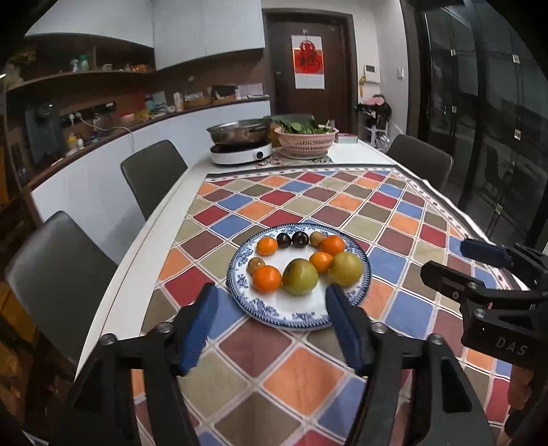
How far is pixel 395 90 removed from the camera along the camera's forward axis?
4.726 ft

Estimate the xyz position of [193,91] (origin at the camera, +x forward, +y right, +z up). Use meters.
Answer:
(1.670, -0.792, 1.432)

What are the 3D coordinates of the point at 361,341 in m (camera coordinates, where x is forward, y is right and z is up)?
(0.068, 0.035, -0.042)

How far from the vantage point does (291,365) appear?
0.206 meters

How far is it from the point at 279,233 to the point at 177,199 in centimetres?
37.3

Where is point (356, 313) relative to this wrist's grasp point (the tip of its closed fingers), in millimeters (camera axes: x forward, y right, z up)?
(-45, 39, -1)

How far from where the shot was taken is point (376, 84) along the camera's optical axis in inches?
65.90

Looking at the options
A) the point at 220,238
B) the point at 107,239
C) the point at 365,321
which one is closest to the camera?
the point at 365,321

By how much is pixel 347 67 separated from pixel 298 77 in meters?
0.585

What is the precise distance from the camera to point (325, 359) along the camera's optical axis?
20.8 centimetres

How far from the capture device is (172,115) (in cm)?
151.8

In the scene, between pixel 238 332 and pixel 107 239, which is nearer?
pixel 238 332

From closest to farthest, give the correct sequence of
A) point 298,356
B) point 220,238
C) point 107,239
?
1. point 298,356
2. point 220,238
3. point 107,239

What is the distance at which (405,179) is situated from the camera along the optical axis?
587 mm

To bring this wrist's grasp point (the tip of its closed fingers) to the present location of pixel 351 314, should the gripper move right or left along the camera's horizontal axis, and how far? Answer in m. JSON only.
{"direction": "right", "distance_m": 0.036}

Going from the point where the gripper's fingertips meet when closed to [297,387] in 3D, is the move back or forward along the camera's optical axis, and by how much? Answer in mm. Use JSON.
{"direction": "forward", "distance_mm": 54}

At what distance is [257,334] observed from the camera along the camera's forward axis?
0.243 m

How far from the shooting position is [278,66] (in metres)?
1.732

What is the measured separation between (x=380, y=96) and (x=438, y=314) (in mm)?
2322

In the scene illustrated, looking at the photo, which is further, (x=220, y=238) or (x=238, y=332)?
(x=220, y=238)

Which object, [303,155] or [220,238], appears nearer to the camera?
[220,238]

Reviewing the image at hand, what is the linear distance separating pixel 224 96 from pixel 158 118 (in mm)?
683

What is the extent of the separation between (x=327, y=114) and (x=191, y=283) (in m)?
2.400

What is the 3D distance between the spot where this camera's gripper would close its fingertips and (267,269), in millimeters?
154

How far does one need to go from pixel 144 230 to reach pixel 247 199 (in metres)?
0.278

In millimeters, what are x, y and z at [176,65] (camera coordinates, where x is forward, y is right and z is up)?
(1317, -864, 1530)

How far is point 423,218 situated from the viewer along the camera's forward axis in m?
0.410
